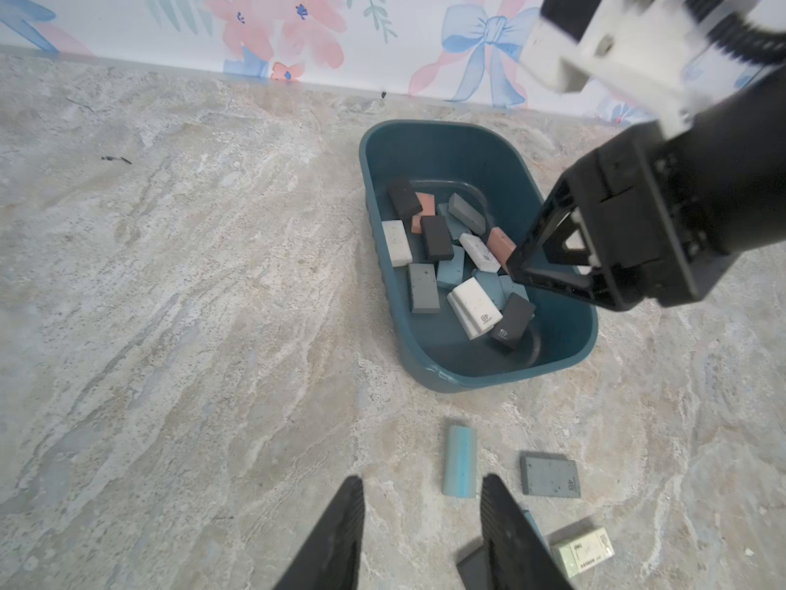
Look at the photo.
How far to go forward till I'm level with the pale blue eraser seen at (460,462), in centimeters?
Approximately 10.1 centimeters.
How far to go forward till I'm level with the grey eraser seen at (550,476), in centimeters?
Approximately 10.7 centimeters.
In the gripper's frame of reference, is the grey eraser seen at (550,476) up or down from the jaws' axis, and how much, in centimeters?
The gripper's vertical error to the grey eraser seen at (550,476), expressed in its own frame, is 14.0 centimeters down.
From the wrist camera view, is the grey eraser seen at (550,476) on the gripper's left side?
nope
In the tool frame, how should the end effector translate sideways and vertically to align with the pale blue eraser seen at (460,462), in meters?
Go 0.025 meters to the right and 0.118 meters down.
